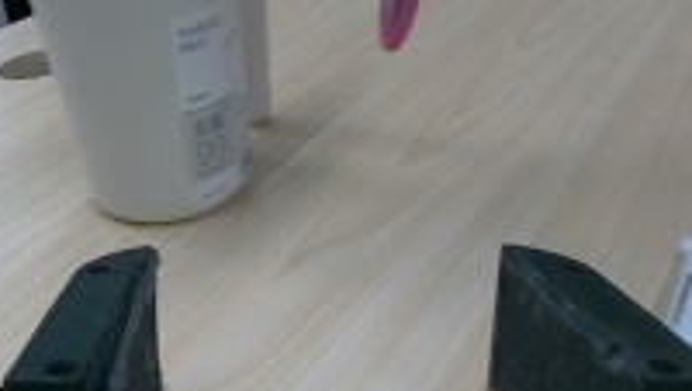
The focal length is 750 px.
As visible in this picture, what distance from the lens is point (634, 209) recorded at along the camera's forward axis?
0.953ft

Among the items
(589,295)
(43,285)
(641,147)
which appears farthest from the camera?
(641,147)

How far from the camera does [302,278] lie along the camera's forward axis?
260 mm

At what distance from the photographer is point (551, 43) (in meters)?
0.432

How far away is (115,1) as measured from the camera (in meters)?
0.239

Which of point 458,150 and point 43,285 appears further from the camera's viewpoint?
point 458,150

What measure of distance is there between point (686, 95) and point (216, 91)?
8.97 inches

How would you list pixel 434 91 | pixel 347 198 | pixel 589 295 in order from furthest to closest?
pixel 434 91 → pixel 347 198 → pixel 589 295

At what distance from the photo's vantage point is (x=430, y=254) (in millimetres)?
270

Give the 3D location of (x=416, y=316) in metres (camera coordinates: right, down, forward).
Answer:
(0.022, 0.039, 0.241)

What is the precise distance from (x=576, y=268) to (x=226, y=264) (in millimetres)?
187

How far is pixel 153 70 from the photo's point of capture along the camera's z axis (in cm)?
25.5

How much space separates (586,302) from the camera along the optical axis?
8.7 cm

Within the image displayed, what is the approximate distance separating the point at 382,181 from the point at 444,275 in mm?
66

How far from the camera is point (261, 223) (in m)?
0.291

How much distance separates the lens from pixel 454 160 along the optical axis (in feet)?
1.069

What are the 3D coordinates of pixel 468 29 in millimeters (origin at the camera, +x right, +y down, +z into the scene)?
(70, -96, 457)

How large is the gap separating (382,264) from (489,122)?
0.119 metres

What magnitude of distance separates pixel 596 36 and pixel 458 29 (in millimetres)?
76

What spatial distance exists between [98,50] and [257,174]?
95 mm

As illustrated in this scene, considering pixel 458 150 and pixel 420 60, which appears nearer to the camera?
pixel 458 150

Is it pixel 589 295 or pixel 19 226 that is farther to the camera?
pixel 19 226

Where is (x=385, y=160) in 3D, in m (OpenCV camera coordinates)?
(0.016, -0.014, 0.328)
